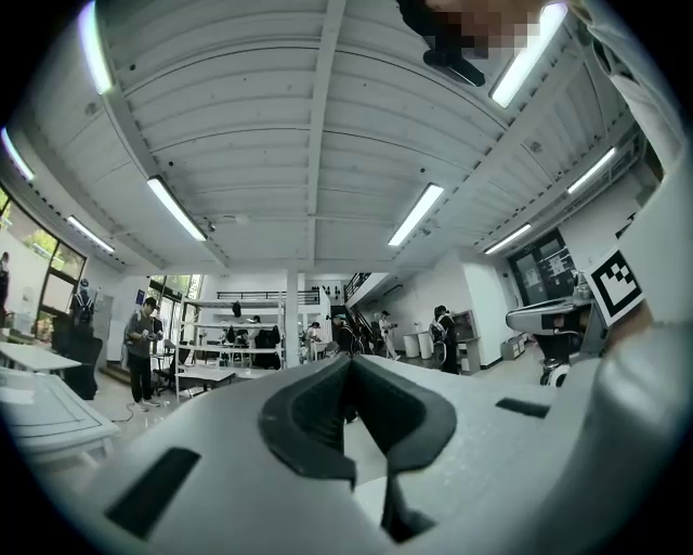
Would you say pixel column 413, row 266 is behind pixel column 376, row 222, depth-wise, from the camera's view? Answer: Yes.
I'm checking: pixel column 486, row 259 further than 3 m from the camera? Answer: Yes.
Check the photo: how much farther is pixel column 201, row 266 than pixel column 383, row 215 in m? Answer in a sentence. Answer: Pixel column 201, row 266 is 0.54 m farther back.
Report the point-to-point distance between pixel column 413, row 266 and pixel column 201, row 266. Report lengths in m. Tell me briefly. Answer: Best guess: 5.37 m.
Find the depth of pixel column 474, row 252. Report lengths in m. Answer in a sentence. Answer: The camera is 3.88 m from pixel column 474, row 252.
Not the pixel distance, the real one: how far is pixel column 486, row 259 from pixel column 474, row 252 in m? Tell me briefly. Answer: roughly 0.54 m
